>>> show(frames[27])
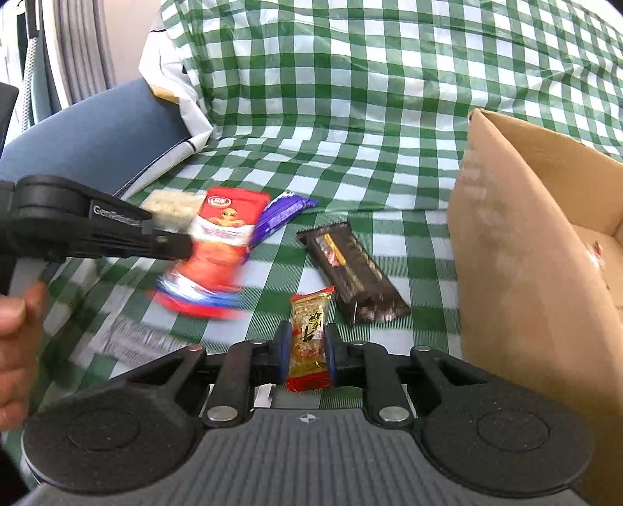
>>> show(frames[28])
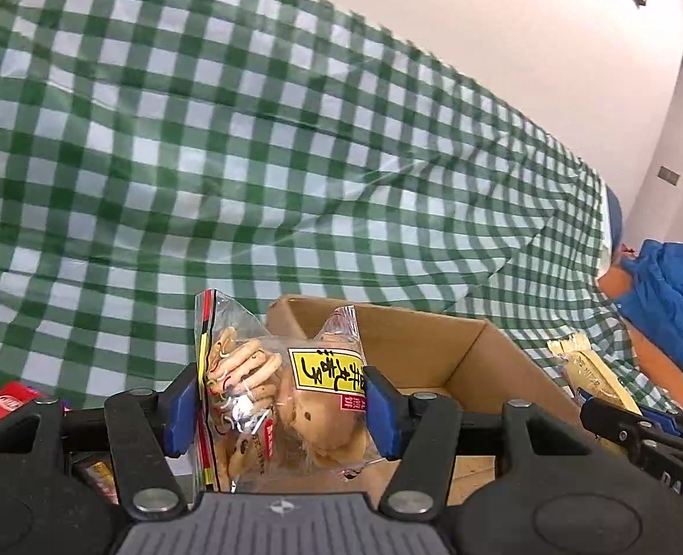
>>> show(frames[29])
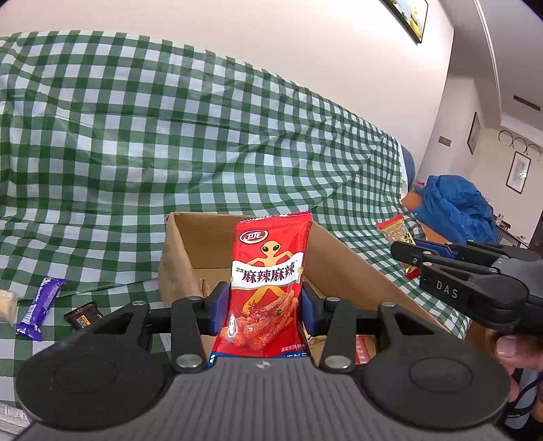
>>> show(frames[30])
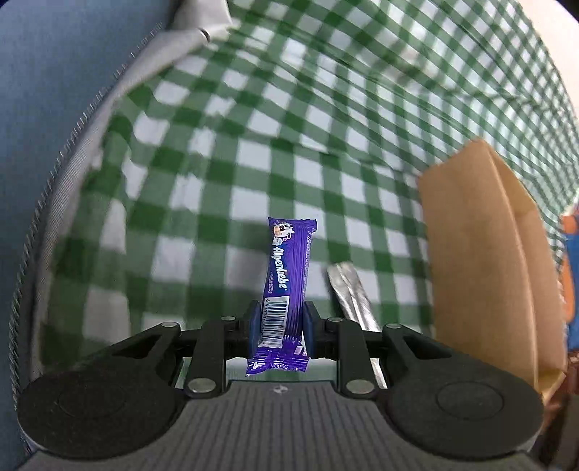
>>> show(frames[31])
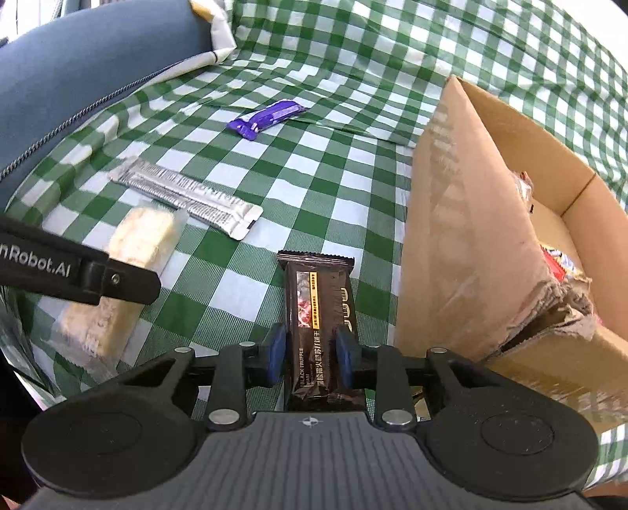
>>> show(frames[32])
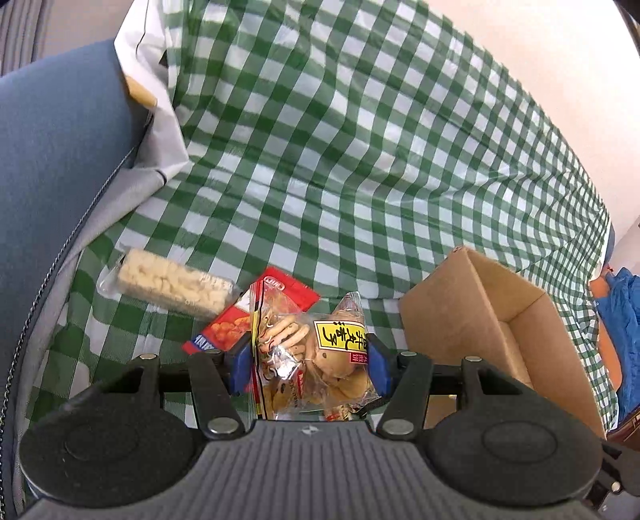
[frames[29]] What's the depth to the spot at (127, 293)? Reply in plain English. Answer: Approximately 0.340 metres.
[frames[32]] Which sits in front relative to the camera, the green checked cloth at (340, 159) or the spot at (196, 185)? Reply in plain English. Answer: It's the spot at (196, 185).
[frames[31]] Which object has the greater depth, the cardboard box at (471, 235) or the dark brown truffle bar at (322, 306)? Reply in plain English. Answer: Looks like the dark brown truffle bar.
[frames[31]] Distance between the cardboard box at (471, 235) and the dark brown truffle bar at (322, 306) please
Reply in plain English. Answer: I'd say 0.087 metres.
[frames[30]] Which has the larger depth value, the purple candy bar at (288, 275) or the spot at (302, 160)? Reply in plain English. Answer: The spot at (302, 160) is further away.
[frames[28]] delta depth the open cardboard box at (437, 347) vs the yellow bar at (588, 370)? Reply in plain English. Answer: It's 0.266 metres farther away.
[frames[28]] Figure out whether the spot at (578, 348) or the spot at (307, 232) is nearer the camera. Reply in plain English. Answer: That would be the spot at (578, 348).
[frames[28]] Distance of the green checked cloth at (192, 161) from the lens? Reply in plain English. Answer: The depth is 0.500 metres.
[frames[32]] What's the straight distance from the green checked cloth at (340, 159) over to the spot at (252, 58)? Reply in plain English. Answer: Around 0.223 metres, point to point.
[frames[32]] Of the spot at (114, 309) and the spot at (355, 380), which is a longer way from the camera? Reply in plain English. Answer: The spot at (114, 309), I'd say.
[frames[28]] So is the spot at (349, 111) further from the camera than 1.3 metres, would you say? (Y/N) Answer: N.
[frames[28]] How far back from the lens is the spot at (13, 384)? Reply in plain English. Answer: About 0.257 metres from the camera.
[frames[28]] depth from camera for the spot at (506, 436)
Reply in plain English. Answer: 0.082 metres.
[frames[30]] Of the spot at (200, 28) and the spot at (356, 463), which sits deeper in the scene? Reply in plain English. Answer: The spot at (200, 28) is more distant.
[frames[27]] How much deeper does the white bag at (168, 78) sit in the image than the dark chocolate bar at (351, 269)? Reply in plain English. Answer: 0.130 metres farther.
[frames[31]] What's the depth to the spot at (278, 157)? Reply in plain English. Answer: Maybe 0.303 metres.
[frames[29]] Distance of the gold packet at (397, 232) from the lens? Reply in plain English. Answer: 0.231 metres from the camera.
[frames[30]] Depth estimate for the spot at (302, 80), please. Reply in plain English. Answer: Somewhere near 0.341 metres.
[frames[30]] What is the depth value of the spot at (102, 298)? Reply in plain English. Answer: Approximately 0.134 metres.
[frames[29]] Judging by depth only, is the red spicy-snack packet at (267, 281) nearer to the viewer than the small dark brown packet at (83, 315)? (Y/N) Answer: Y.
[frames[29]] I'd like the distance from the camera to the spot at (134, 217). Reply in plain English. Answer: I'd say 0.498 metres.
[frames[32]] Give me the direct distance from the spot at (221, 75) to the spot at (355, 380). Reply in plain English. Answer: Looks like 0.433 metres.
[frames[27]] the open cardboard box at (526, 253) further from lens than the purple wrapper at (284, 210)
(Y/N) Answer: N.
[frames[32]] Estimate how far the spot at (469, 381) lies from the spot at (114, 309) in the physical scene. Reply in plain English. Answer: The distance is about 0.274 metres.
